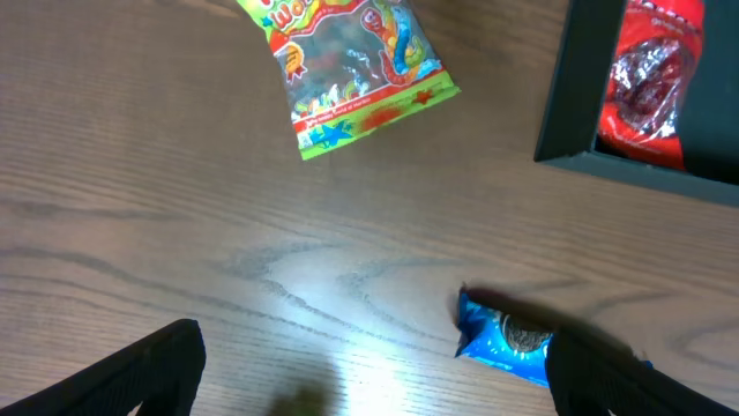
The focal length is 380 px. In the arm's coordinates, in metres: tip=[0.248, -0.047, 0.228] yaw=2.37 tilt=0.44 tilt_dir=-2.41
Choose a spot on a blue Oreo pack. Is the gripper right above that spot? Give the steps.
Blue Oreo pack: pixel (509, 347)
Spot straight below the gripper: (362, 241)
Gap right in the picture ≈ 0.118 m
Gap up in the picture ≈ -0.079 m
Picture right, in the arm's axes = (cos(yaw), sin(yaw)) = (cos(2.37), sin(2.37)) = (-0.717, 0.697)
Picture up, in the arm's axes = (-sin(yaw), cos(yaw)) = (-0.697, -0.717)
Move = gap right × picture right + gap up × picture up = 0.118 × (-0.717, 0.697) + (-0.079) × (-0.697, -0.717) = (-0.030, 0.139) m
New position = tip + move = (0.248, -0.047) + (-0.030, 0.139) = (0.218, 0.092) m
Distance to move = √((-0.030)² + 0.139²) = 0.142 m
Lined up (within 0.02 m)? 0.142 ≥ 0.02, so no
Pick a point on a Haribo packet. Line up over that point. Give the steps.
Haribo packet: pixel (365, 75)
Spot straight below the gripper: (362, 241)
Gap right in the picture ≈ 0.001 m
Gap up in the picture ≈ 0.135 m
Picture right, in the arm's axes = (cos(yaw), sin(yaw)) = (cos(2.37), sin(2.37)) = (-0.717, 0.697)
Picture up, in the arm's axes = (-sin(yaw), cos(yaw)) = (-0.697, -0.717)
Move = gap right × picture right + gap up × picture up = 0.001 × (-0.717, 0.697) + 0.135 × (-0.697, -0.717) = (-0.095, -0.096) m
New position = tip + move = (0.248, -0.047) + (-0.095, -0.096) = (0.153, -0.143) m
Distance to move = √((-0.095)² + (-0.096)²) = 0.135 m
Already lined up (within 0.02 m)? 0.135 ≥ 0.02, so no
